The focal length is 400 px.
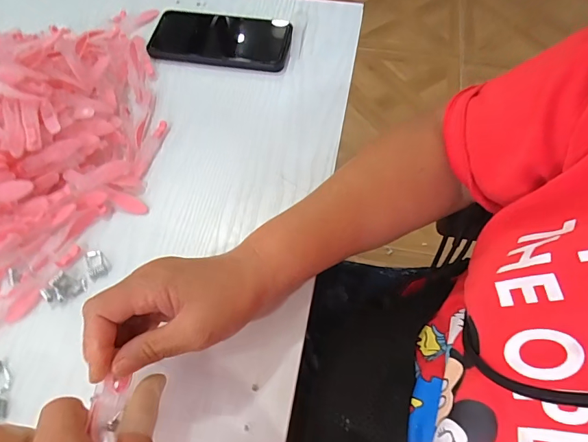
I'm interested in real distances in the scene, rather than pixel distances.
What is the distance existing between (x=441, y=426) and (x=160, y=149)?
1.113ft

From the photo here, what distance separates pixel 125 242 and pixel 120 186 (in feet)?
0.185

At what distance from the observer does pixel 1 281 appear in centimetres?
33.5

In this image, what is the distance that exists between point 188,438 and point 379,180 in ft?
0.760

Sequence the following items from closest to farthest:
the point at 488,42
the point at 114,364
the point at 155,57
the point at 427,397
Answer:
the point at 114,364 < the point at 427,397 < the point at 155,57 < the point at 488,42

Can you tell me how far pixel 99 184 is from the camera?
37.1cm

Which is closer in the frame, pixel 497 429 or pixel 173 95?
pixel 497 429

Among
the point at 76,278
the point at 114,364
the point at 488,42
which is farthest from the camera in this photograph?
the point at 488,42

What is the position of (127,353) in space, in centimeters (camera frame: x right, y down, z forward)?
(-10.3, 8.2, 24.8)

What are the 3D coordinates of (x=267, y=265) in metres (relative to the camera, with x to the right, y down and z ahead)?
(-0.018, 0.030, 0.274)

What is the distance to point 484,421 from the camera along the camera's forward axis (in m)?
0.223

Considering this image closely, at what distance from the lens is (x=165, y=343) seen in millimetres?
251

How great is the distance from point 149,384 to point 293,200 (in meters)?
0.194

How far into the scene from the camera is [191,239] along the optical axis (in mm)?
360

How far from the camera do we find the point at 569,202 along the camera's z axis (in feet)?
0.745

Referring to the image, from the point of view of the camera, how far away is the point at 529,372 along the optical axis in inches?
8.44

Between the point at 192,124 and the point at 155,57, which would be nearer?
the point at 192,124

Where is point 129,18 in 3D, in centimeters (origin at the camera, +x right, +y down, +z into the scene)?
(-20.2, -24.7, 49.1)

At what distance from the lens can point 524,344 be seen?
0.220 m

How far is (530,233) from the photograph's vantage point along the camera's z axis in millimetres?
252

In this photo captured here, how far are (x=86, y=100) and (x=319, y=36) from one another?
263 millimetres

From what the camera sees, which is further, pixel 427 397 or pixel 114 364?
pixel 427 397

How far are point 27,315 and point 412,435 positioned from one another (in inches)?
12.46
